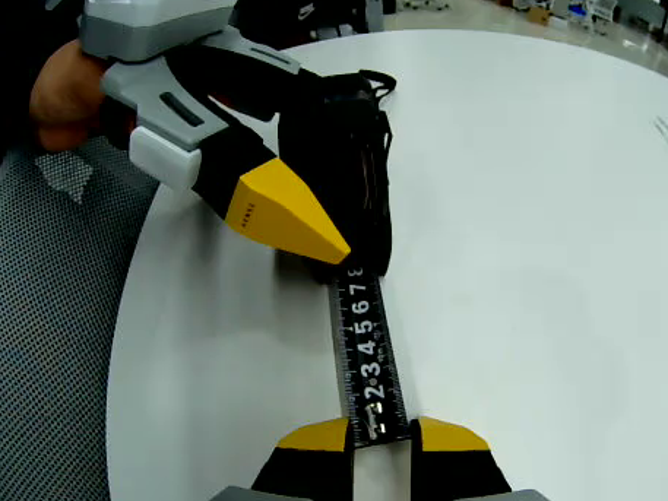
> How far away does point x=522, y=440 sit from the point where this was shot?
Maybe 10.0 centimetres.
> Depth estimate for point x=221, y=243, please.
20.1 centimetres or so.
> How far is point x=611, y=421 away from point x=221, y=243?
It's about 25.5 centimetres.
